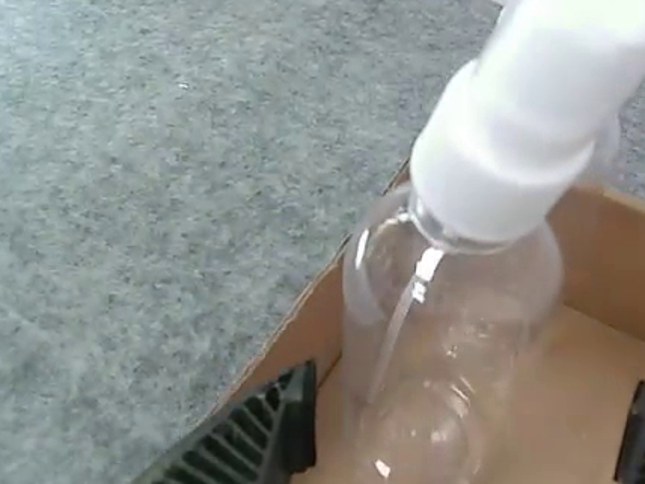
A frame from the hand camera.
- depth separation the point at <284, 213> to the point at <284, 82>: 4.3 cm
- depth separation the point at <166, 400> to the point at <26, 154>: 6.4 cm
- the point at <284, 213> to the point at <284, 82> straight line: 7.3 cm
